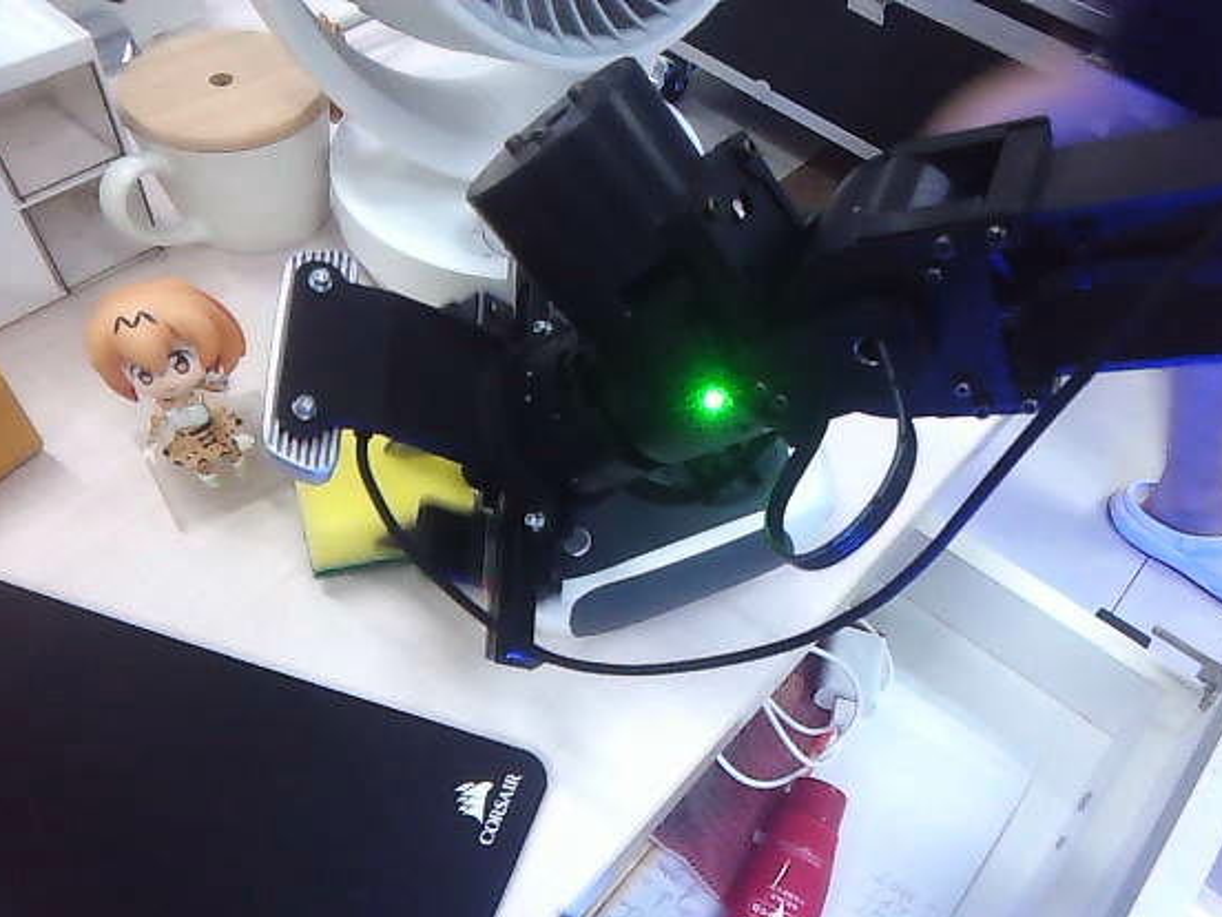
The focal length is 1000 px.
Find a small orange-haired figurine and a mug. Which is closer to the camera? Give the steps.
Small orange-haired figurine: pixel (162, 342), depth ≈ 40.1 cm
Mug: pixel (255, 198), depth ≈ 53.2 cm
Compare the depths: 40.1 < 53.2
Answer: small orange-haired figurine
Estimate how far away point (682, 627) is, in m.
0.449
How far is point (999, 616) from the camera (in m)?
0.619
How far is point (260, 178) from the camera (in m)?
0.522
